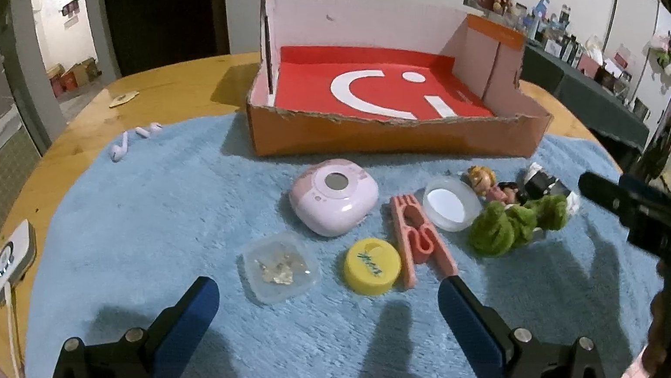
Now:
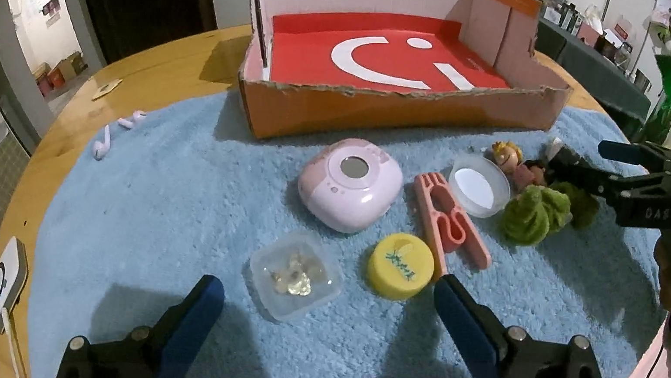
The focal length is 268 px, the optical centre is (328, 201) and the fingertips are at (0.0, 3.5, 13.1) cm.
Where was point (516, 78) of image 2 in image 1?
[501, 109]
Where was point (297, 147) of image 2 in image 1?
[293, 165]
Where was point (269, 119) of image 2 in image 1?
[270, 140]
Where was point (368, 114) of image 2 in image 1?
[356, 139]
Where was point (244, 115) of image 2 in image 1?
[249, 135]
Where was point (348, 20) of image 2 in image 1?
[349, 54]
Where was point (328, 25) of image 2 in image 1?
[331, 57]
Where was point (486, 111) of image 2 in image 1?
[464, 139]
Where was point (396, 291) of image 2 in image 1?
[364, 285]
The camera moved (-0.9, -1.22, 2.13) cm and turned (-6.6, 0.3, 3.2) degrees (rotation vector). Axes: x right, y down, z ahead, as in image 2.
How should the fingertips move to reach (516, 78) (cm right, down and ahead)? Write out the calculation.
Match in image 1: (501, 109)
Lens distortion: too large to triangulate
Depth ≈ 19.7 cm
Right of the camera ≈ 18.7 cm
Down from the camera ≈ -12.2 cm
Offset = (right, down, depth) - fingertips = (18.7, -12.2, 19.7) - (0.0, 3.5, 13.1) = (18.7, -15.7, 6.6) cm
Between the fingers? no
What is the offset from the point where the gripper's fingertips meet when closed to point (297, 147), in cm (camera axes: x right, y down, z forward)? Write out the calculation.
Match in image 1: (293, 165)
Lens distortion: too large to triangulate
Depth ≈ 15.5 cm
Right of the camera = (x - centre x) · depth / focal length = (297 - 328) · 15.5 / 268 = -1.8 cm
Down from the camera = (y - centre y) · depth / focal length = (147 - 201) · 15.5 / 268 = -3.1 cm
Offset = (right, down, depth) - fingertips = (-1.8, -3.1, 15.5) - (0.0, 3.5, 13.1) = (-1.8, -6.6, 2.4) cm
Between the fingers? no
